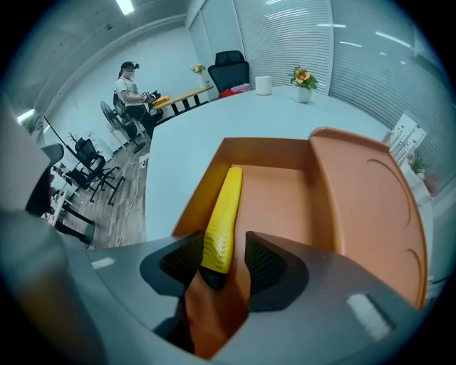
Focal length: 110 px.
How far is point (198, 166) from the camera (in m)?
0.208
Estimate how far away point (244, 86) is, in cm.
102.0
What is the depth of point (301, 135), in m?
0.208
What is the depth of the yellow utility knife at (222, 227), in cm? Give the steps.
Real span ≈ 3.1 cm
Opposite edges: (208, 225), (234, 229)
Apparent span = √((234 - 208)² + (229 - 225)²) = 26 px
Distance = focal length × real span / apparent span = 110 × 3.1 / 26 = 13.1 cm
